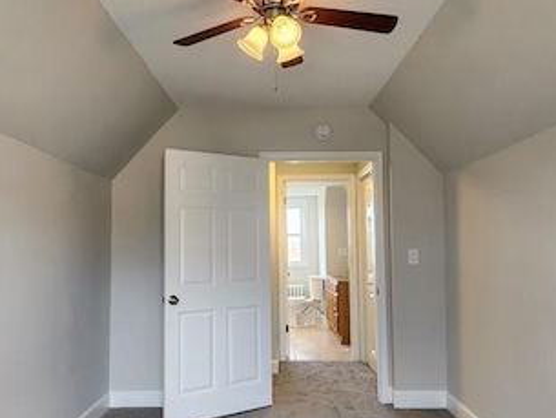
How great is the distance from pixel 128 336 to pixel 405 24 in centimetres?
293

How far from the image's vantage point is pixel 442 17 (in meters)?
2.29

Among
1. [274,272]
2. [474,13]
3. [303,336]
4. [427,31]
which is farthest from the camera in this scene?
[303,336]

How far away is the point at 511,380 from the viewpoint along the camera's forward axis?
2687 mm

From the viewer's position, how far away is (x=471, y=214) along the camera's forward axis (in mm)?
3230

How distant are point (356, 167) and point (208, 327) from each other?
8.43 ft

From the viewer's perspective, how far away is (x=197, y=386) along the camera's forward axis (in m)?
3.41

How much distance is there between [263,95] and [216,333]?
1754 millimetres

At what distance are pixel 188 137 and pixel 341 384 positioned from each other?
2.52 meters

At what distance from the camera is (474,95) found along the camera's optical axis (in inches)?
102

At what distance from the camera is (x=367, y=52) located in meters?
2.78

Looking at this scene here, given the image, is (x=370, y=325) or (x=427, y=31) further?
(x=370, y=325)

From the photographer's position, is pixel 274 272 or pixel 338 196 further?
pixel 338 196

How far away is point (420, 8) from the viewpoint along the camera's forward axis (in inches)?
88.8

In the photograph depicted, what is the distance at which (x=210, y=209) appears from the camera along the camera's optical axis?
11.9 feet

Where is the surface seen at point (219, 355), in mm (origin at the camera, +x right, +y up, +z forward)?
(-427, -1071, 3548)

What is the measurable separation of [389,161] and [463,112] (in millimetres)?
1033

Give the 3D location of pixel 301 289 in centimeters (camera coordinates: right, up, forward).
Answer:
(50, -171, 1031)

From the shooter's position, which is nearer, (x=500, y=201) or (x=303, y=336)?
(x=500, y=201)

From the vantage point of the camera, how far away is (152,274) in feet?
12.5

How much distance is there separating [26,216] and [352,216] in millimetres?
3533

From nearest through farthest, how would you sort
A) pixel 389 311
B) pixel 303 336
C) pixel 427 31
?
1. pixel 427 31
2. pixel 389 311
3. pixel 303 336

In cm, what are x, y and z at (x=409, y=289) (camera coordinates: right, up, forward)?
(100, -61, 371)
